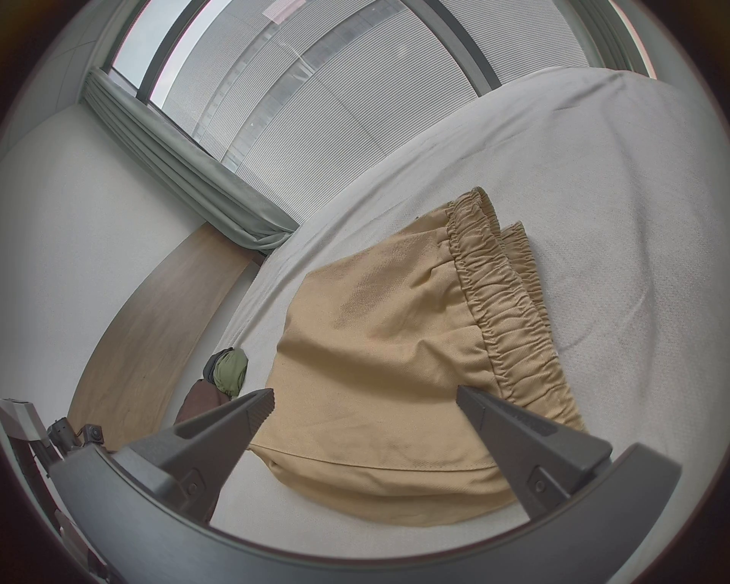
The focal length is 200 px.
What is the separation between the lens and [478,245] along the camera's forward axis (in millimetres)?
101

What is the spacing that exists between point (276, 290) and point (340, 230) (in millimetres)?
228

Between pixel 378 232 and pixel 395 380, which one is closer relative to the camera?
pixel 395 380

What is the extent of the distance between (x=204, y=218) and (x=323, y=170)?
30.32 inches

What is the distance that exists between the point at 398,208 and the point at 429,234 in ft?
0.619

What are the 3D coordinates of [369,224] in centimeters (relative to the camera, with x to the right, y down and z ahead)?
(0.9, -12.4, 34.9)

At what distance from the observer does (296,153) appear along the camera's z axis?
36.24 inches

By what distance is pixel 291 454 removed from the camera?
0.097 meters

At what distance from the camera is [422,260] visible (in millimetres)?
139

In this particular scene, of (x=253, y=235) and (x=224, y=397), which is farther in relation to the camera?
(x=253, y=235)

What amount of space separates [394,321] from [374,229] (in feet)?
0.754

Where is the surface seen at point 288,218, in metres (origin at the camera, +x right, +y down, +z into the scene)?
(-0.468, -0.457, 1.129)

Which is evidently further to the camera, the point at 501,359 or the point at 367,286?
the point at 367,286

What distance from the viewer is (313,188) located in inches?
41.62

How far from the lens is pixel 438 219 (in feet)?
0.455

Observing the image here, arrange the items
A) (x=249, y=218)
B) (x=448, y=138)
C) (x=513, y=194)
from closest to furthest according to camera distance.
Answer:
1. (x=513, y=194)
2. (x=448, y=138)
3. (x=249, y=218)

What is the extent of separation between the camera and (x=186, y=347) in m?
0.680

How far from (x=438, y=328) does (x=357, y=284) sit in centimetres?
8.6

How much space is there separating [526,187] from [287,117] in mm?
1177

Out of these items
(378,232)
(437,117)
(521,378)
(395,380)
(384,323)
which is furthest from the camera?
(437,117)

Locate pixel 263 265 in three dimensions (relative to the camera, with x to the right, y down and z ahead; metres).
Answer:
(-0.604, -0.159, 1.098)

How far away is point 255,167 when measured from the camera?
96.7 centimetres

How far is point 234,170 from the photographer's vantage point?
967mm
